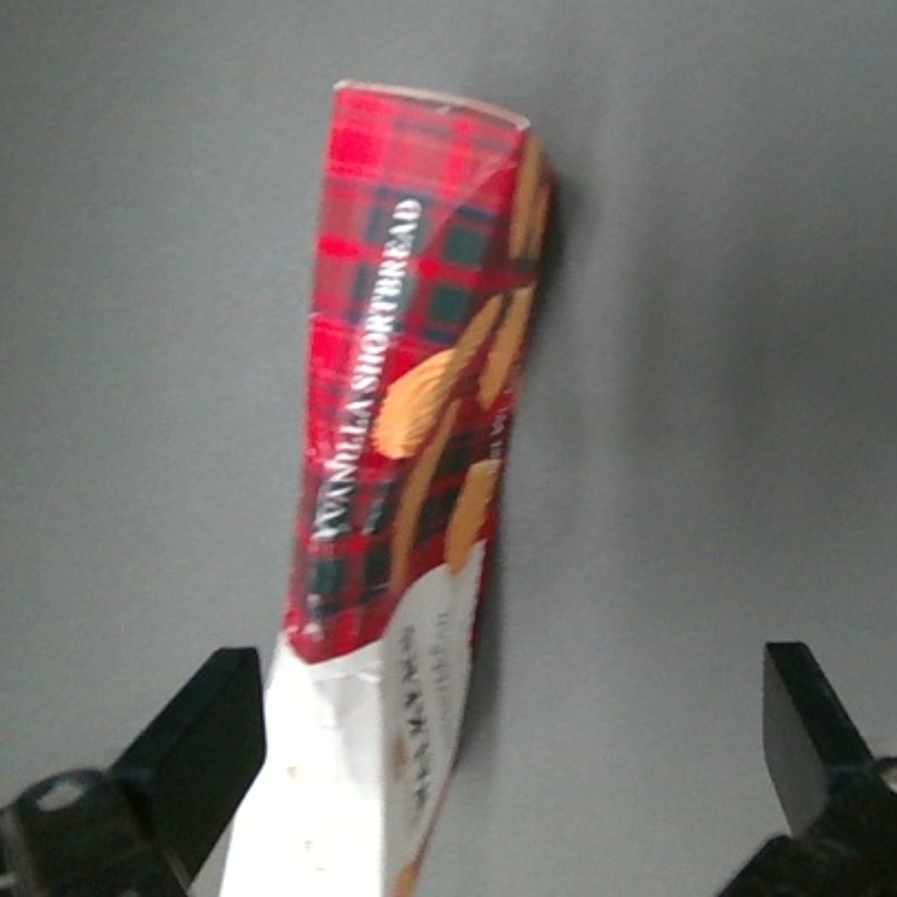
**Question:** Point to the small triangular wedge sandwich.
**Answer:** I don't see any small triangular wedge sandwich in this image.

